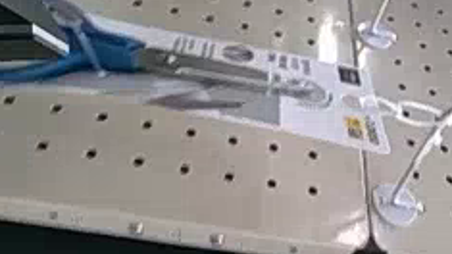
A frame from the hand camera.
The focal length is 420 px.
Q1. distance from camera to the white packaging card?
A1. It's 8.0 inches away.

